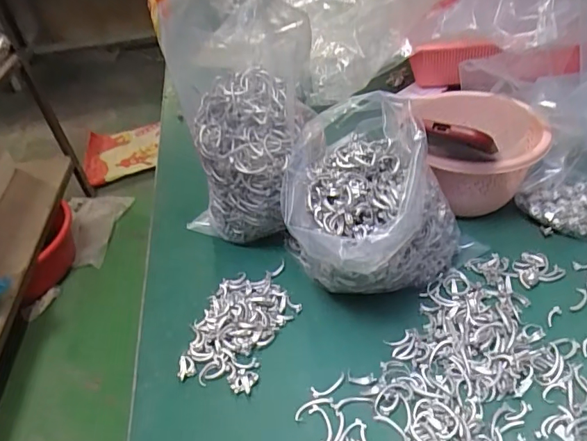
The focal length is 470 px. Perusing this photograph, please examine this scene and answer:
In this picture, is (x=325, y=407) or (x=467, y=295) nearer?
(x=325, y=407)

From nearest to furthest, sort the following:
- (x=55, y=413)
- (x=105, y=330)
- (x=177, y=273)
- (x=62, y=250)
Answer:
(x=177, y=273)
(x=55, y=413)
(x=105, y=330)
(x=62, y=250)

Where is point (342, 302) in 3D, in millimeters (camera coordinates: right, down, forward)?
(45, 75, 433)

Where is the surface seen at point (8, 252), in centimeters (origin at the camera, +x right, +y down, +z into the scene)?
(-76.0, 8.6, 128.1)

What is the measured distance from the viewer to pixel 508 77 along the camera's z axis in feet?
1.885

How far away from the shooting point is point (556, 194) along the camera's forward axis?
0.475 metres

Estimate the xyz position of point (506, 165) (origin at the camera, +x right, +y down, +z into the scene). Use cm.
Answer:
(19.1, -4.9, 42.0)

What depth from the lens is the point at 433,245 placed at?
400 millimetres

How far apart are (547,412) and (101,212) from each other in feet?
5.332

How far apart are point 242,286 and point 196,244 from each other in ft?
0.309

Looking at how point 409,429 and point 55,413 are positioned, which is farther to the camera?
point 55,413

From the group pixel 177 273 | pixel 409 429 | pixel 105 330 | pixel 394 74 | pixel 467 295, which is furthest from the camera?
pixel 105 330

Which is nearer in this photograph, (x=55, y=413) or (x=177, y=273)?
(x=177, y=273)

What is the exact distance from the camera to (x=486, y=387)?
0.350 m

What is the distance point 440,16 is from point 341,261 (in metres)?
0.481

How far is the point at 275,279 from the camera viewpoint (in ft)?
1.499

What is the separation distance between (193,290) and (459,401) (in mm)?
251

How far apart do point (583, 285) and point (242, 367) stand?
0.998ft

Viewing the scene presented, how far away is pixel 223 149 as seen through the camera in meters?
0.419

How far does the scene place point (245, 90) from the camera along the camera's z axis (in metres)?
0.427

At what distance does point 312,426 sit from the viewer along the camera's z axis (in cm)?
34.8

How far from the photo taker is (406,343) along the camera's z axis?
38.8cm

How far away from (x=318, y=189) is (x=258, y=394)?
0.166 meters
